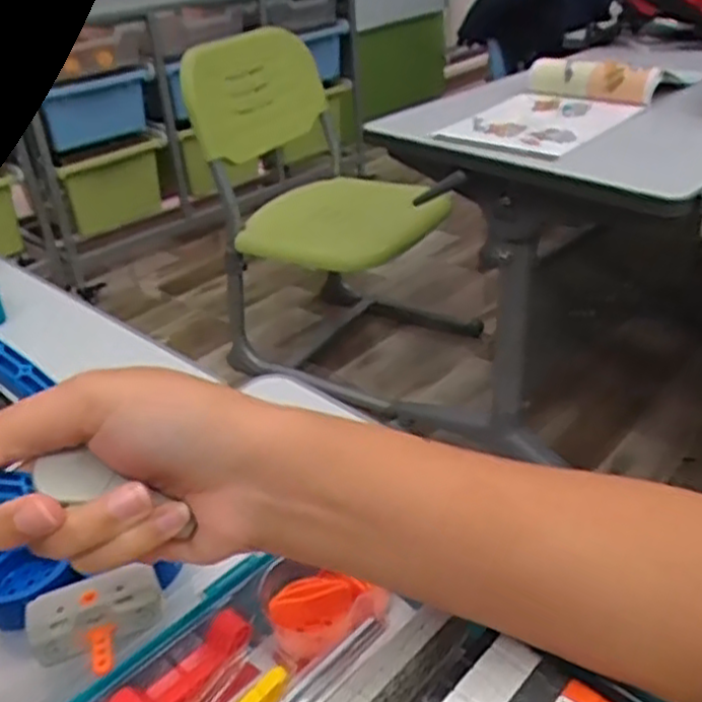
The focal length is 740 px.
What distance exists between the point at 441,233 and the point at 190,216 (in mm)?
686

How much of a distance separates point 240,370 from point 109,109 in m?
0.673

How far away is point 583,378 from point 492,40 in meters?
0.780

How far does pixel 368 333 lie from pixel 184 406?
5.236ft

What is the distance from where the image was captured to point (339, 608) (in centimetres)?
33.6

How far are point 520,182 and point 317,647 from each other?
0.668m

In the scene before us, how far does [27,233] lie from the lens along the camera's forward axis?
1768 millimetres

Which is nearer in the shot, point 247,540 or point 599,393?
point 247,540

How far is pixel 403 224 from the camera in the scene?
139.7 cm

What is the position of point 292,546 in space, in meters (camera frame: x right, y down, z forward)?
(-0.021, 0.071, 0.272)

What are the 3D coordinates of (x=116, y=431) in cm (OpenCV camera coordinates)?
(-7.9, 2.7, 25.1)

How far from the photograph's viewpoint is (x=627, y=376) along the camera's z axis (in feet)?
4.831

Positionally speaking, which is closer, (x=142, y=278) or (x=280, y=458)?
(x=280, y=458)

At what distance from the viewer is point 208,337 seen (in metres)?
1.847

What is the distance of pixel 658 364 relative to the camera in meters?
1.443

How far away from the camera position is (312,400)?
1.675ft

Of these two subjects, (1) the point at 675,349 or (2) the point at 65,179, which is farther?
(2) the point at 65,179

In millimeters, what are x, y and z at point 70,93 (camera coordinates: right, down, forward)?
(-600, -550, 1590)

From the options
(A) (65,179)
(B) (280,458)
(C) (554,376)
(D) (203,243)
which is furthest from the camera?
(D) (203,243)

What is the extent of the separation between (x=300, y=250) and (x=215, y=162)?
0.747 feet

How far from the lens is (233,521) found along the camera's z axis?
0.264 metres

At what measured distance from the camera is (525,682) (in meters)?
0.289

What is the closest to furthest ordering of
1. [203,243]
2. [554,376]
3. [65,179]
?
[554,376] < [65,179] < [203,243]
